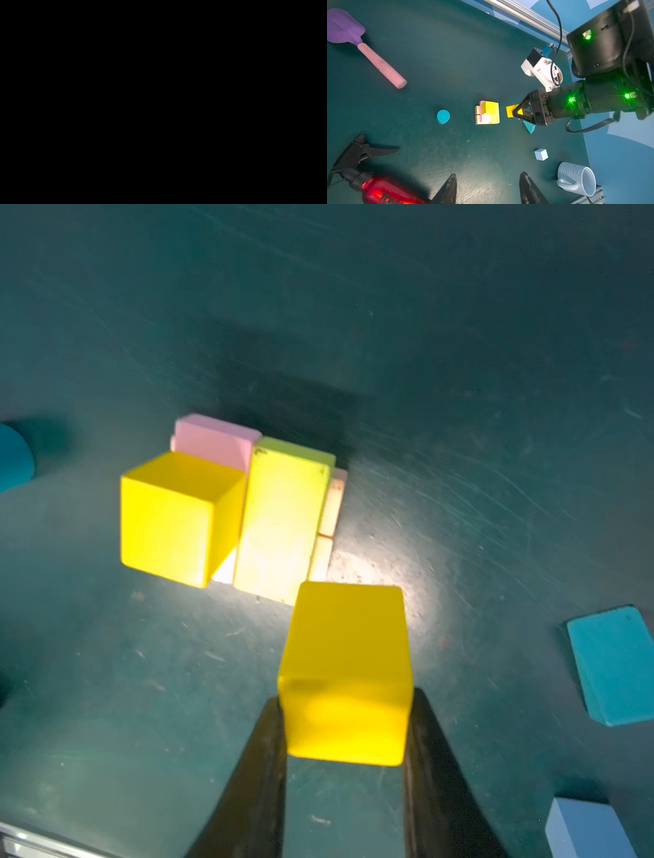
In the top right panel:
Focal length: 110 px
Query: What distance along the pointing axis separates the jaws from the teal cylinder at 442,116?
A: 40.2cm
B: 18.6cm
C: 12.6cm
D: 27.3cm
Result: B
Query: what's the side-to-side gap from the fingers to the teal cylinder at 442,116
A: 10.7cm right
B: 10.7cm left
Result: B
